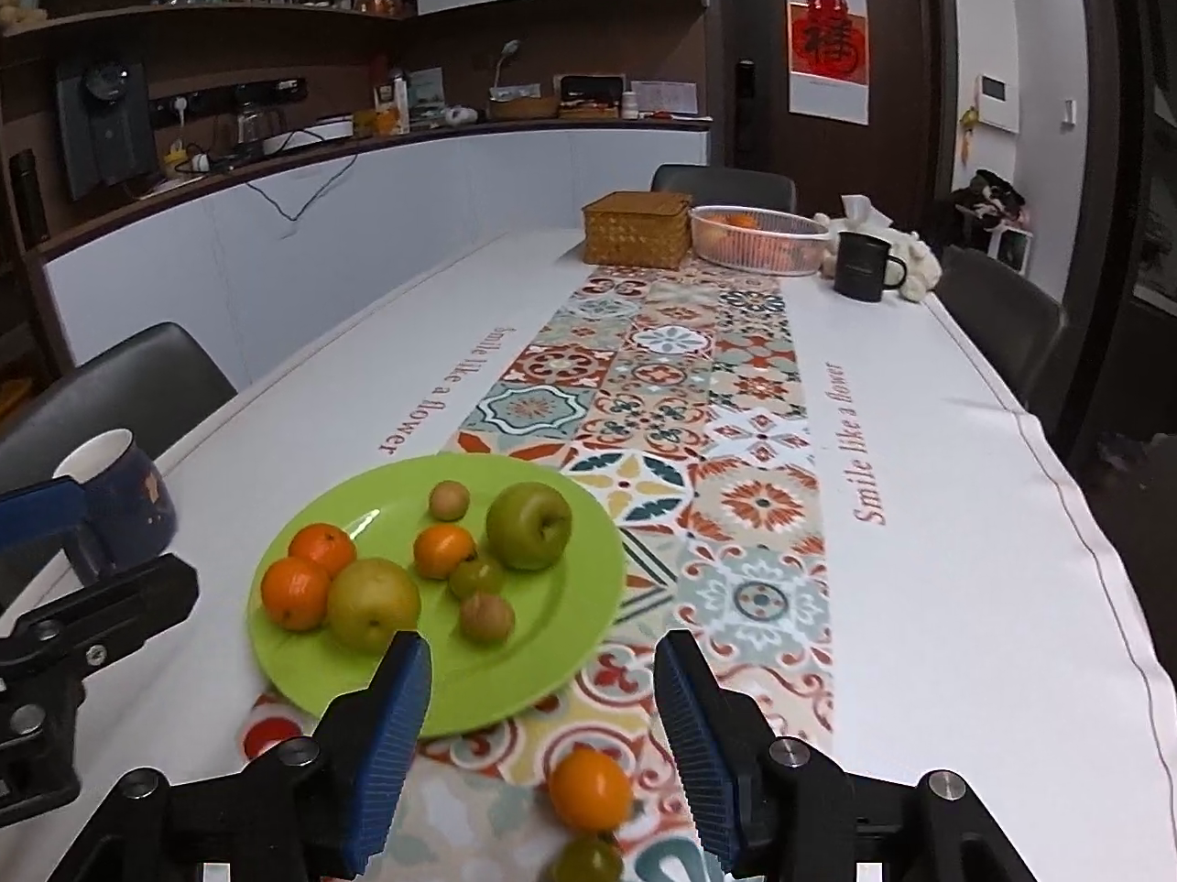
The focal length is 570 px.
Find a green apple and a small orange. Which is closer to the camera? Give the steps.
Green apple: at (531, 517), depth ~ 31.1 cm
Small orange: at (297, 587), depth ~ 27.5 cm
Compare the depths: 27.5 < 31.1
Closer: small orange
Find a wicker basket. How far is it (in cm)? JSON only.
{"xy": [627, 227], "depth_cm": 83.4}
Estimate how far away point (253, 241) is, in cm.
107.1
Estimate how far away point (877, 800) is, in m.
0.07
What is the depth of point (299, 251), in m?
1.22
